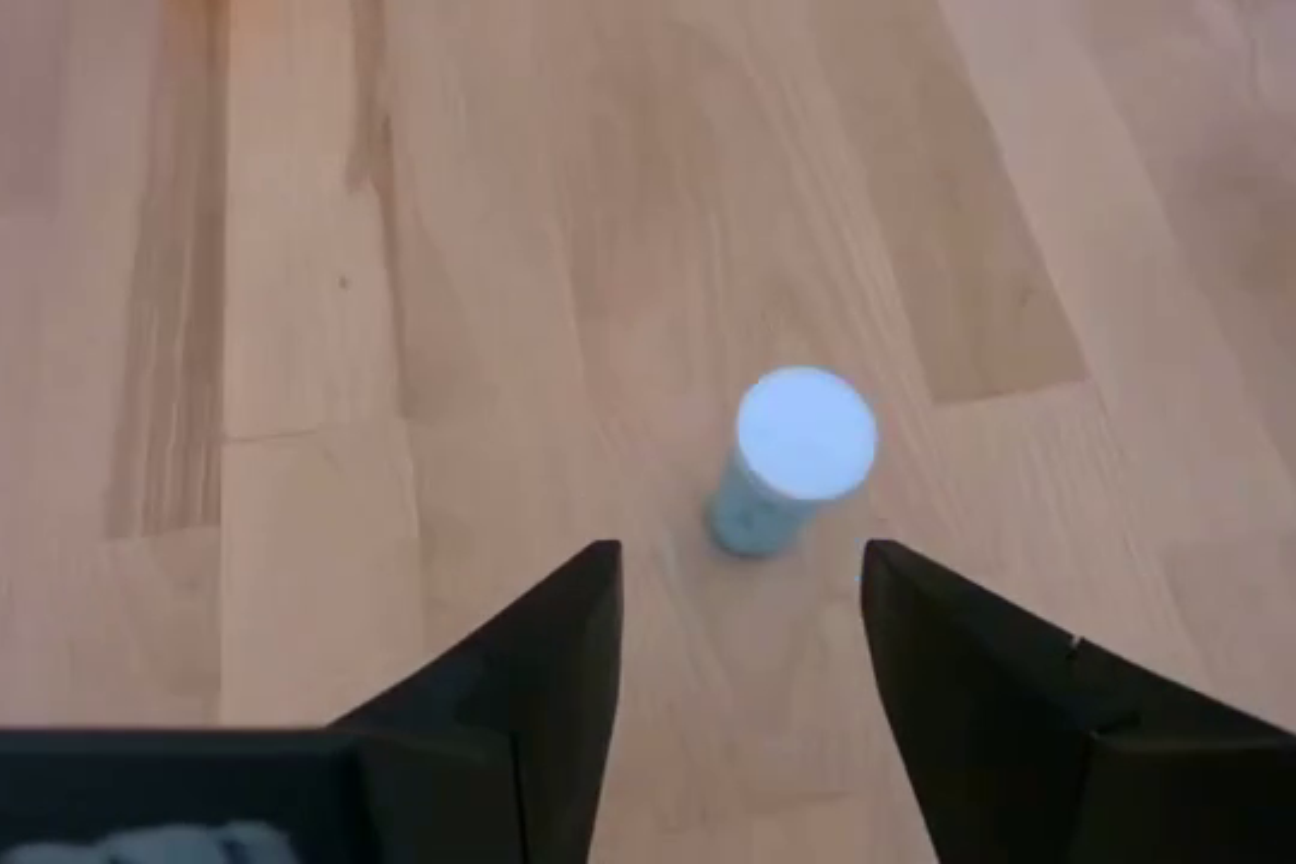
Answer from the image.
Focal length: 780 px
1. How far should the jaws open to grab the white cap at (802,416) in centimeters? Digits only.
2.6
